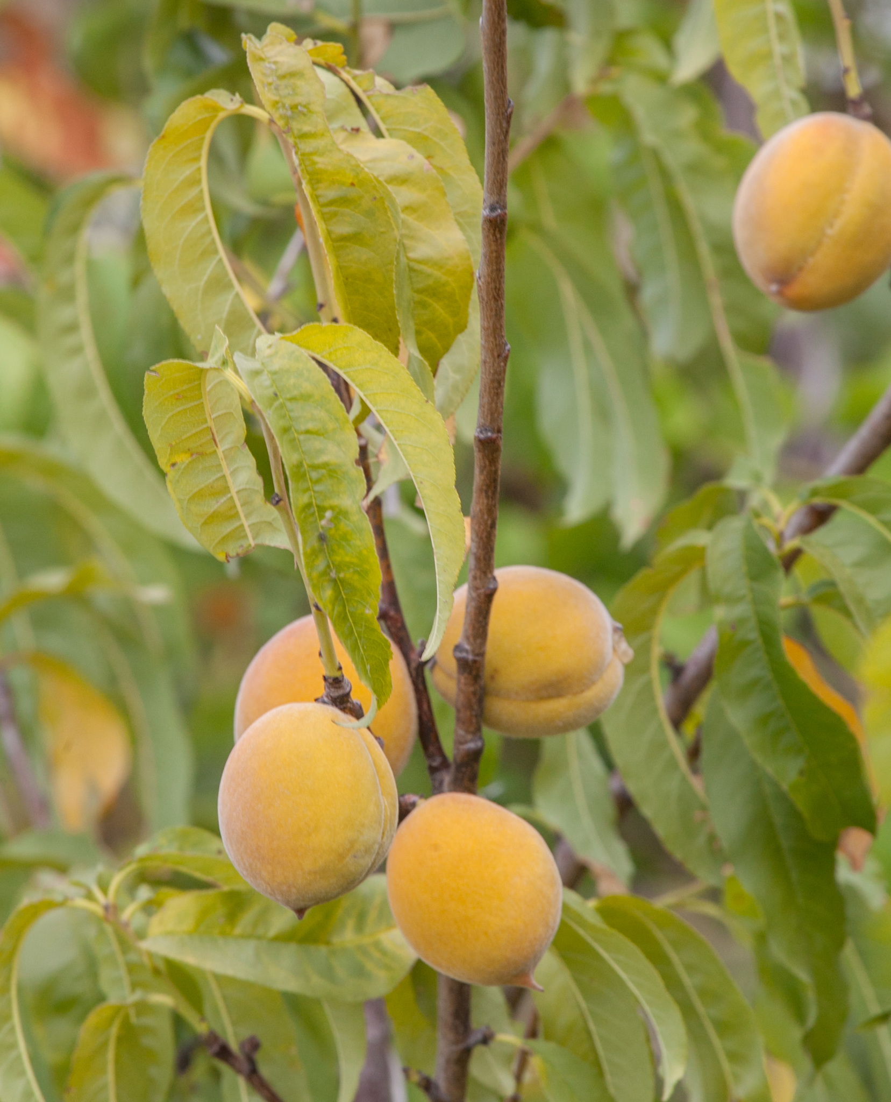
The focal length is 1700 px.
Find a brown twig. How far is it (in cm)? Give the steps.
Pixel: (402, 638)
Edges: (359, 440), (442, 790)
Apparent size = √((442 - 359)² + (790 - 440)²) = 360 px
True size ≈ 10.9 cm
Depth = focal length × true size / apparent size = 1700 × 10.9 / 360 = 51.5 cm
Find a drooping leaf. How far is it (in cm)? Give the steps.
Pixel: (781, 875)
Edges: (712, 697), (834, 1050)
Apparent size = √((834 - 712)² + (1050 - 697)²) = 373 px
True size ≈ 12.8 cm
Depth = focal length × true size / apparent size = 1700 × 12.8 / 373 = 58.3 cm
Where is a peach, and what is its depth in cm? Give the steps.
Pixel: (306, 805)
Edges: (304, 910), (306, 703)
Apparent size = √((306 - 304)² + (910 - 703)²) = 207 px
True size ≈ 5.6 cm
Depth = focal length × true size / apparent size = 1700 × 5.6 / 207 = 46.0 cm
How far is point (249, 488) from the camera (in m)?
0.472
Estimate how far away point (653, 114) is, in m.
0.765
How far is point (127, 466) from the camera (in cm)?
70.8
